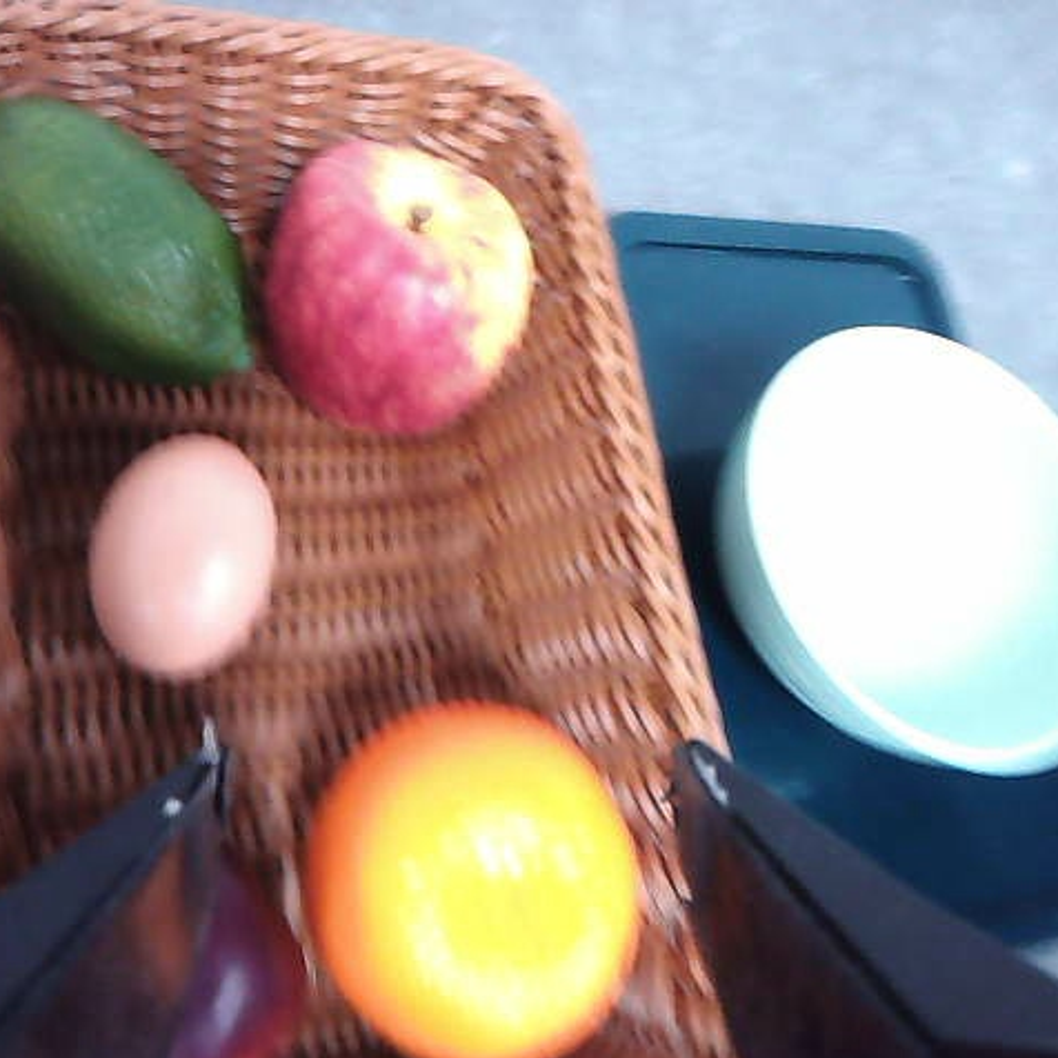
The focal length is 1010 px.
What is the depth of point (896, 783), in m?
0.349
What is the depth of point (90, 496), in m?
0.277
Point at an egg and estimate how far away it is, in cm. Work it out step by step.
Position in the image: (183, 532)
Opposite edges: (183, 436), (183, 676)
Size in pixels = 676 − 436 = 240 px
True size ≈ 6.0 cm
Depth = focal length × true size / size in pixels = 1010 × 6.0 / 240 = 25.2 cm
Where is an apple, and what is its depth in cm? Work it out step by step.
Position in the image: (401, 256)
Opposite edges: (374, 429), (420, 153)
Size in pixels = √((420 − 374)² + (429 − 153)²) = 280 px
True size ≈ 7.5 cm
Depth = focal length × true size / size in pixels = 1010 × 7.5 / 280 = 27.1 cm
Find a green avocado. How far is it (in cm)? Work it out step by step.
Position in the image: (90, 232)
Opposite edges: (45, 323), (170, 168)
Size in pixels = √((170 − 45)² + (323 − 168)²) = 199 px
True size ≈ 5.1 cm
Depth = focal length × true size / size in pixels = 1010 × 5.1 / 199 = 25.9 cm
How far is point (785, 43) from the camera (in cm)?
45.4
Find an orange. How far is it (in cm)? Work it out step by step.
Position in the image: (470, 865)
Opposite edges: (305, 884), (639, 884)
Size in pixels = 639 − 305 = 334 px
True size ≈ 7.7 cm
Depth = focal length × true size / size in pixels = 1010 × 7.7 / 334 = 23.3 cm
